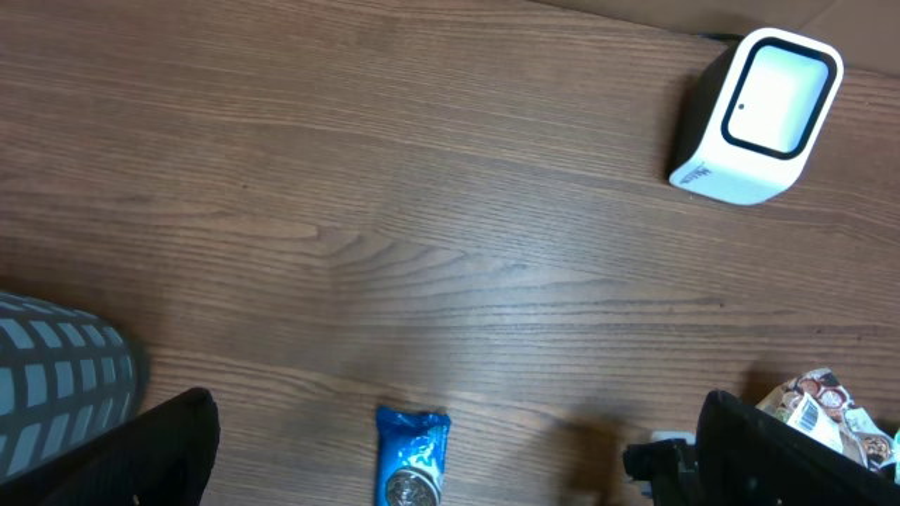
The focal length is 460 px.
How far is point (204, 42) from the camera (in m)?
0.414
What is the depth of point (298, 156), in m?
0.407
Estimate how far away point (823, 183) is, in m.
0.440
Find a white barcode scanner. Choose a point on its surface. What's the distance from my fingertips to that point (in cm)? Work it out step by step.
Where the fingertips would meet: pixel (447, 415), depth ~ 9.5 cm
White barcode scanner: pixel (767, 86), depth ~ 36.0 cm
Ahead = object depth - fingertip depth = 36.0 - 9.5 = 26.5 cm
Right of the fingertips ~ 25.2 cm
Down from the fingertips ~ -16.7 cm
Total distance = sqrt(ahead**2 + right**2 + down**2) = sqrt(26.5**2 + 25.2**2 + (-16.7)**2) = 40.2 cm
